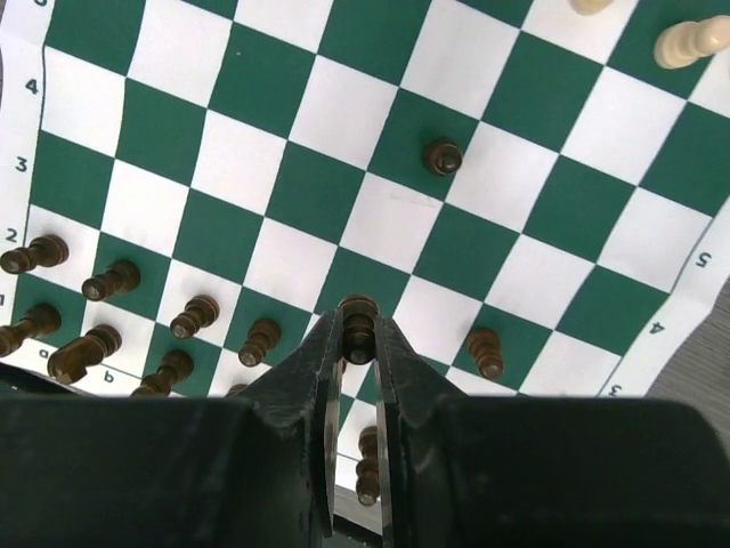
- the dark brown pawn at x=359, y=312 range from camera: 15.6 centimeters.
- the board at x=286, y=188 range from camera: 20.1 centimeters.
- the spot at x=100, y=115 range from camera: 19.8 centimeters.
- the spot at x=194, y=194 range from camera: 20.6 centimeters.
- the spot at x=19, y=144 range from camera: 20.5 centimeters.
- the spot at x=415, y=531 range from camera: 6.3 centimeters.
